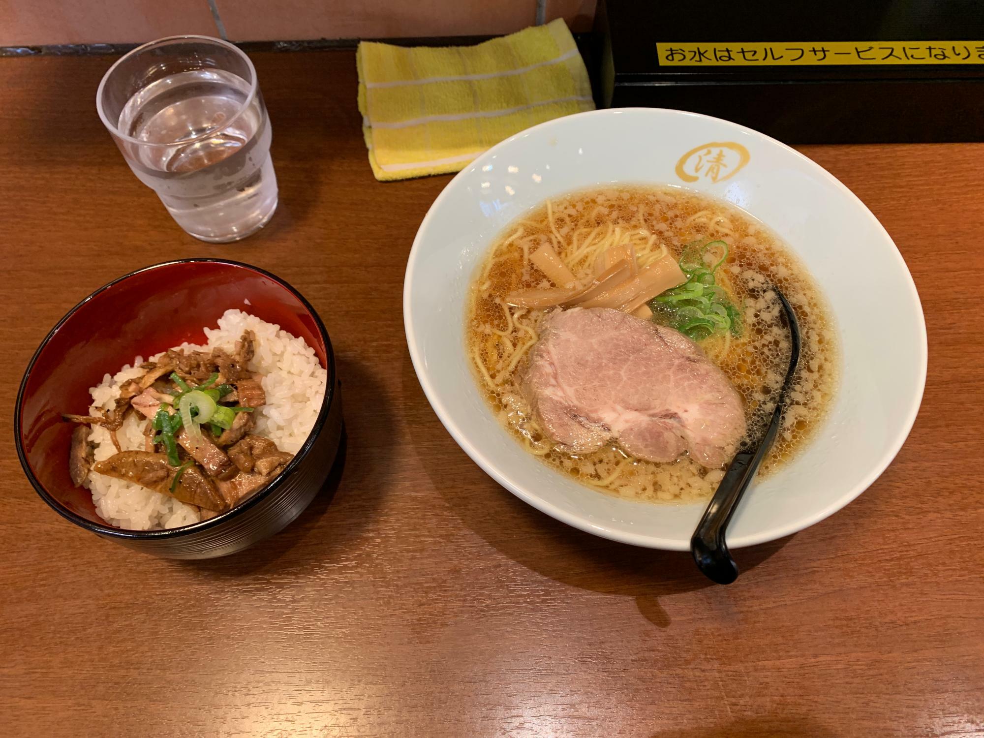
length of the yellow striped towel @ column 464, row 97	0.130 meters
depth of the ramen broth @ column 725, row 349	0.345 meters
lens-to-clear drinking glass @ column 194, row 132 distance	0.376 meters
